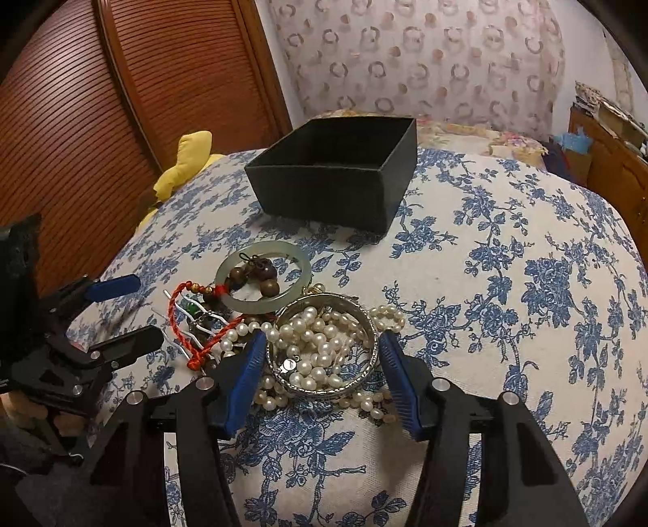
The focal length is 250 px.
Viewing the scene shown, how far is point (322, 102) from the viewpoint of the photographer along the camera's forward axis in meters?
1.846

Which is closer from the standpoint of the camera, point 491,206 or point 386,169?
point 386,169

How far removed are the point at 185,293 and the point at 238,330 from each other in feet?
0.317

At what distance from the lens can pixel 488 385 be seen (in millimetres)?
103

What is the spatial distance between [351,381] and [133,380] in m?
0.182

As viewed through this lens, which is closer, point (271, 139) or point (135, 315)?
point (135, 315)

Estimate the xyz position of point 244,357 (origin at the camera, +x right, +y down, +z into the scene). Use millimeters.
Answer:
(-32, 35, 95)

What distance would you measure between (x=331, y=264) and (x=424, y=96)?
2.029 metres

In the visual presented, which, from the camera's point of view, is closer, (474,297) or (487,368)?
(487,368)

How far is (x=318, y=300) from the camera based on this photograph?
14.9 cm

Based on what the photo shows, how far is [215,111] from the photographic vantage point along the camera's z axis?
2.805 feet

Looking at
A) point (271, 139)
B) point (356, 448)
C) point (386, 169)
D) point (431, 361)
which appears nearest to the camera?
point (356, 448)

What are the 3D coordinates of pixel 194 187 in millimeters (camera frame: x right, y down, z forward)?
(-218, -146, 368)

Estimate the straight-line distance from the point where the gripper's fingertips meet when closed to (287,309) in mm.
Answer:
30

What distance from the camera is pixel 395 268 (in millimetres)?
168

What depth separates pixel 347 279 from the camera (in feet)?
0.562

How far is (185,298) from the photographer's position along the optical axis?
0.618 ft

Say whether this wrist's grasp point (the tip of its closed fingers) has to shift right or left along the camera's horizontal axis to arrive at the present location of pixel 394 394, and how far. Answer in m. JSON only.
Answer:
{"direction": "right", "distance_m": 0.028}

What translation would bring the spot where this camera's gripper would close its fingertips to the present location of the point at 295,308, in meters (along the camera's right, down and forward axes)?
(-0.017, -0.016, 0.016)

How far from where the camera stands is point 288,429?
0.115m

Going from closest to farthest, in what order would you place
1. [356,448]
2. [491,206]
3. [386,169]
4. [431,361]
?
1. [356,448]
2. [431,361]
3. [386,169]
4. [491,206]

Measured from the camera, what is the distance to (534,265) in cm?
13.7

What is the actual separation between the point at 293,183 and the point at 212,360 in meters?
0.145

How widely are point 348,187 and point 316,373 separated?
0.409ft

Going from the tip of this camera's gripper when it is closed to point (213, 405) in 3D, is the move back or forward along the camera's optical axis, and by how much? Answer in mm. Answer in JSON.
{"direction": "back", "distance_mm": 61}

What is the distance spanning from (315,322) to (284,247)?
0.258 feet

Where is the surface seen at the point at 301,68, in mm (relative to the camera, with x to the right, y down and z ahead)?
(-189, -1784, 1633)
